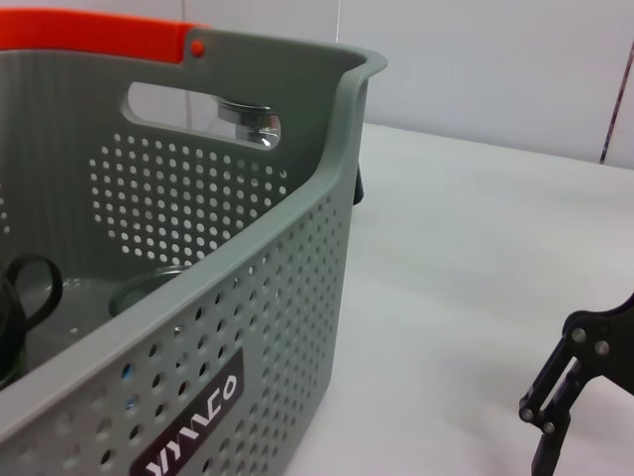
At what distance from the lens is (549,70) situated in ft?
2.617

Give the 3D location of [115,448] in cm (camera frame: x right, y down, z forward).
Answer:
(-5.1, 5.4, 15.8)

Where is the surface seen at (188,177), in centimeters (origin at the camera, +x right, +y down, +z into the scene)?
(-7.8, -4.2, 38.9)

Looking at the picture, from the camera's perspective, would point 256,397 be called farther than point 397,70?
No

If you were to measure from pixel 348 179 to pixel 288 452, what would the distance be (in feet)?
0.442

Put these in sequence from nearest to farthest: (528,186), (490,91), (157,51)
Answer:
(157,51) < (528,186) < (490,91)

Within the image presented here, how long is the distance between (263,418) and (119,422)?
0.097m

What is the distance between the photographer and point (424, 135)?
0.866 meters

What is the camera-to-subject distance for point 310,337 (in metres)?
0.285

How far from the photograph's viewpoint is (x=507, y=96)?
2.726 ft

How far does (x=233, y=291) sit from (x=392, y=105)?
0.752 metres

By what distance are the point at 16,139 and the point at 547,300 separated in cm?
39.8

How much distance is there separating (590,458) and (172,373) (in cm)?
25.7

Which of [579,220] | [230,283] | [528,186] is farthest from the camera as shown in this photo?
[528,186]

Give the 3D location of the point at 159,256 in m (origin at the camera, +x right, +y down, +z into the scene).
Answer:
(-0.104, 0.010, 0.421)

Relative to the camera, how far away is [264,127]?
1.714 feet

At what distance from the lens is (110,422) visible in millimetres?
154

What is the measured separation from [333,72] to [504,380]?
218mm

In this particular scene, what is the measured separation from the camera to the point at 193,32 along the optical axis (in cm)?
35.2

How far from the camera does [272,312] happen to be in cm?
23.0

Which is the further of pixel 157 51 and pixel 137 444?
pixel 157 51

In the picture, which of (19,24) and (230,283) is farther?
(19,24)

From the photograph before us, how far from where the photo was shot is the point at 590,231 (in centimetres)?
59.5
